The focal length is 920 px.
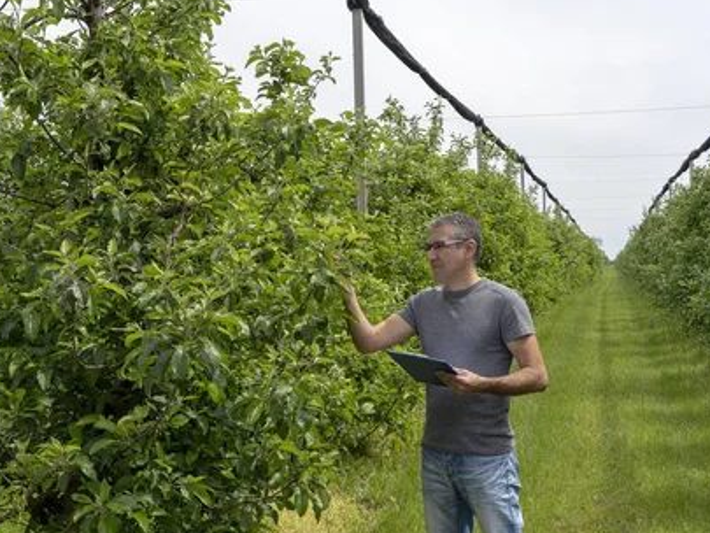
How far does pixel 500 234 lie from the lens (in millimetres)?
15693

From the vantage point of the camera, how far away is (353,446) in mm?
8872

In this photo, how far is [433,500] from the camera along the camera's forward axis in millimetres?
4205

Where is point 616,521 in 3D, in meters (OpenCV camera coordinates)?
(1.98, 1.94, 6.90)

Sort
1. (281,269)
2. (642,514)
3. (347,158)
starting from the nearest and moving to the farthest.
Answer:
1. (281,269)
2. (347,158)
3. (642,514)

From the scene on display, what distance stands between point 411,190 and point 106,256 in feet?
29.5

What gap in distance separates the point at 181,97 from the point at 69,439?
1.46 meters

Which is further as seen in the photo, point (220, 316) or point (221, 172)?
point (221, 172)

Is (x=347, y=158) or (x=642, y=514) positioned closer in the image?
(x=347, y=158)

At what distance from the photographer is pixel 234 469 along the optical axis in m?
3.91

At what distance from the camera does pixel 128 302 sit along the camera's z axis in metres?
3.51

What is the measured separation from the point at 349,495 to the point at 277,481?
145 inches

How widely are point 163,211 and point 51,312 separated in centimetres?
83

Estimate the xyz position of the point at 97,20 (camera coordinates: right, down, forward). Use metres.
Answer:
(-1.14, -1.09, 4.16)

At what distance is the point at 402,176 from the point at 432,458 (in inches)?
325

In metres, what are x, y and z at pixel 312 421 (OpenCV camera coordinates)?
(-0.16, 0.60, 3.54)

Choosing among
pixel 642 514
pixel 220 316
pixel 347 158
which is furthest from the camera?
pixel 642 514

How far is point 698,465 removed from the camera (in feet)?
27.3

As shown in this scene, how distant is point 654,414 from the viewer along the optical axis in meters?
11.0

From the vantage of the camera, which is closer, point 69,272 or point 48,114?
point 69,272

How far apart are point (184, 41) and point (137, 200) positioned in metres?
0.76

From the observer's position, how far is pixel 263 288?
368 cm

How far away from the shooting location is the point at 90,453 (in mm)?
3278
